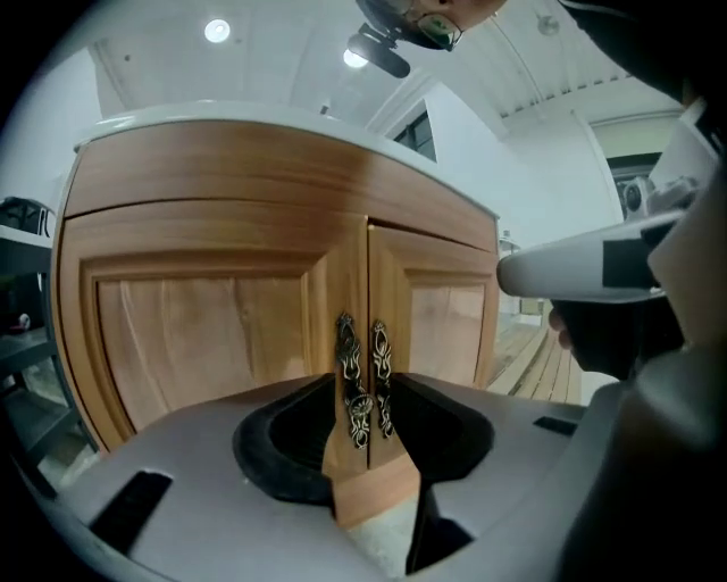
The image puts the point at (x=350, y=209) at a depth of 12.1 cm.
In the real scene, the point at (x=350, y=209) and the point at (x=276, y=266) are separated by 6.8 cm, point to point.
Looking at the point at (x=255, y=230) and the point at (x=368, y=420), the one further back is the point at (x=368, y=420).
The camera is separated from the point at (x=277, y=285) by 9.5 cm.
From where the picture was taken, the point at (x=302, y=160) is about 10.3 cm away.
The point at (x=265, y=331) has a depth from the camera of 9.4 cm.
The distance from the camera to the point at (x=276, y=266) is 9.4 cm.
